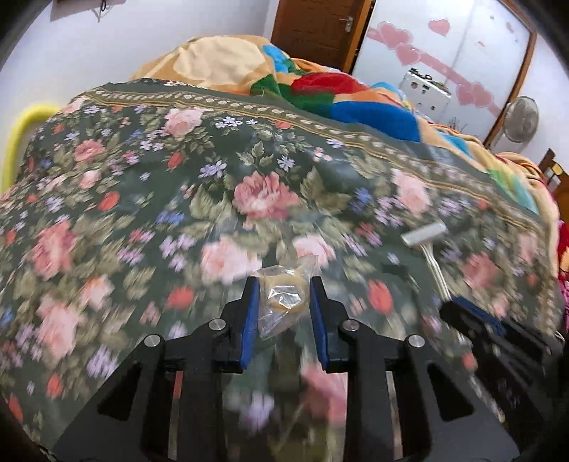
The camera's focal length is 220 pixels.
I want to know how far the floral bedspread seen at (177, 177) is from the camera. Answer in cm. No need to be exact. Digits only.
19

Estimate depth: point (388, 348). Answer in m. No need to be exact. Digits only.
0.07

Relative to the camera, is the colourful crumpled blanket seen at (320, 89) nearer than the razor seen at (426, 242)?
No.

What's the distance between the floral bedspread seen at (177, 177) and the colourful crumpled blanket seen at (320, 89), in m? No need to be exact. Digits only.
0.29

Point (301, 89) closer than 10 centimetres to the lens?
No.

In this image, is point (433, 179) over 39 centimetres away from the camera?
No.

